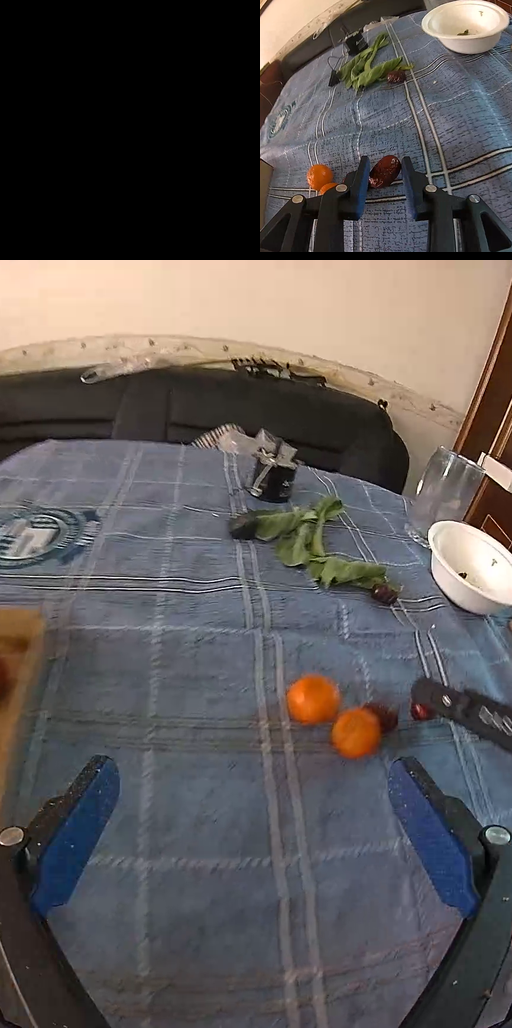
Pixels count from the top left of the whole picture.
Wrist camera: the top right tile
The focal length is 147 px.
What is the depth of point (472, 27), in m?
0.190
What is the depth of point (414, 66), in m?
0.214
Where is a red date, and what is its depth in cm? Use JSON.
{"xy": [385, 171], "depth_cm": 11.9}
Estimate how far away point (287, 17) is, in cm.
101.6
